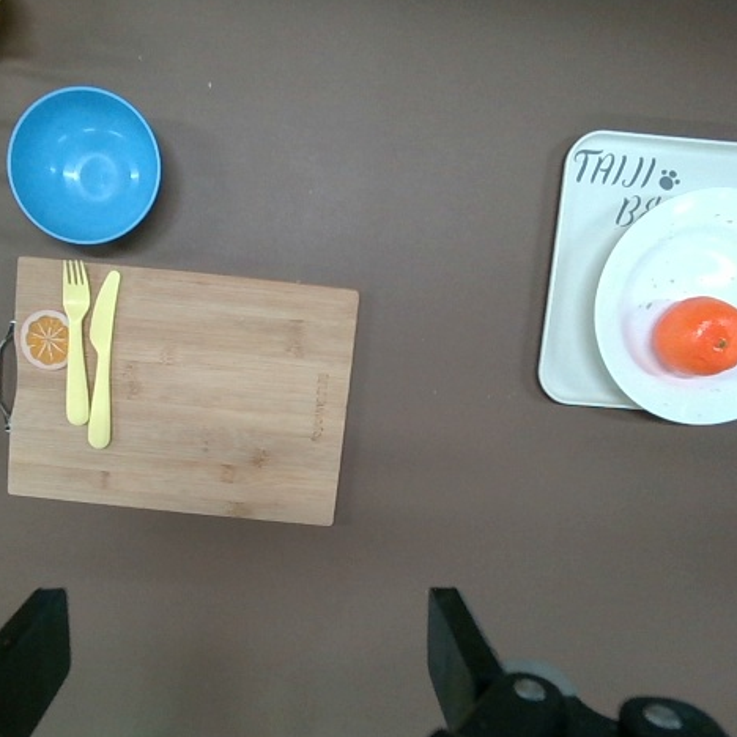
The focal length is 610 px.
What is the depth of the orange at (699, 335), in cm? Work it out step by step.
Physical span ~ 7.3 cm
Edge pixels: (699, 296), (699, 375)
Apparent span = 375 - 296 = 79 px
Distance from the camera = focal length * physical span / apparent span = 610 * 7.3 / 79 = 56.4 cm
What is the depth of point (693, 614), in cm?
64.2
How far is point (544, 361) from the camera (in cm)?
60.7
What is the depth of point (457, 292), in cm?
60.5
